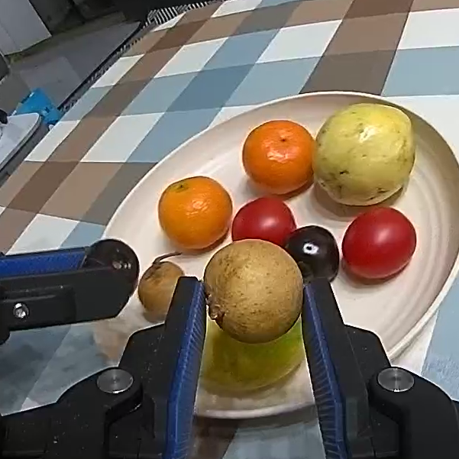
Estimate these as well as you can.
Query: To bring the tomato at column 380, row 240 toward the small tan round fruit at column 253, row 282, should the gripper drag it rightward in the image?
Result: No.
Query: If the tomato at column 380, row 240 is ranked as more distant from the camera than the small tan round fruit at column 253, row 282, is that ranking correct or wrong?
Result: Correct.
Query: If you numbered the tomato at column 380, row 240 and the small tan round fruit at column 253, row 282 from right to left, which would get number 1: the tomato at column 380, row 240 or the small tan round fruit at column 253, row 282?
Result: The tomato.
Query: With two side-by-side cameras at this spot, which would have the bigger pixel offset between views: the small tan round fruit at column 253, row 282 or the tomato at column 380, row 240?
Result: The small tan round fruit.
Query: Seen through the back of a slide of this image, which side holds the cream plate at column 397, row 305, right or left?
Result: Left.
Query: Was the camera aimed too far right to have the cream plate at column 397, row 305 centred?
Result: No.
